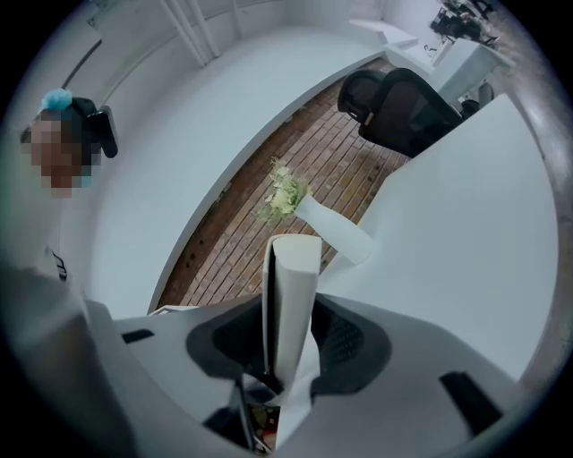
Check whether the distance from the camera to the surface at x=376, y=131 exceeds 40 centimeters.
yes
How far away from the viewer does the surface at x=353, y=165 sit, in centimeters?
74.0 centimeters
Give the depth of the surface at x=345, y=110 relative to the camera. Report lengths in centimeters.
50.8 centimeters
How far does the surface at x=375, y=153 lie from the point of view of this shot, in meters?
0.736 meters
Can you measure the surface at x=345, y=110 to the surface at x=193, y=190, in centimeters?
88.3 centimeters
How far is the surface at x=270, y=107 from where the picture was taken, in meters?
0.656 meters
